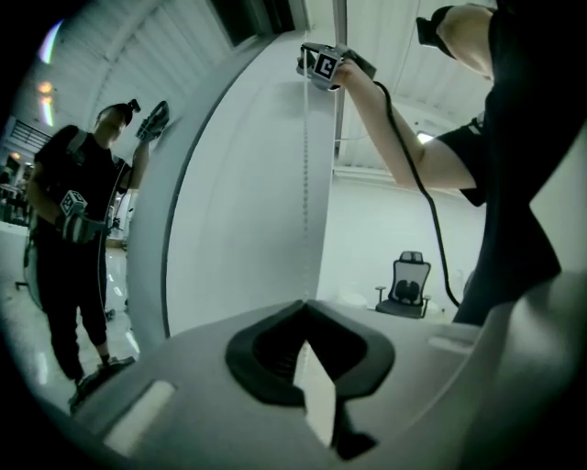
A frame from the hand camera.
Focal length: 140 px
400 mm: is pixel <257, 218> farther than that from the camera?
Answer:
No
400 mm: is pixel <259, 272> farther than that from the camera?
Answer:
No
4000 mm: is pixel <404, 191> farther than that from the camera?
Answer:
No
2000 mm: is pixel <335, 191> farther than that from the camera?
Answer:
Yes
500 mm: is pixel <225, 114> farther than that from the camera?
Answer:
No
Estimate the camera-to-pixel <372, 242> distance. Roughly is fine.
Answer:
~2084 mm
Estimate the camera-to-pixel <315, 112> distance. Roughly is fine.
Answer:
~227 mm
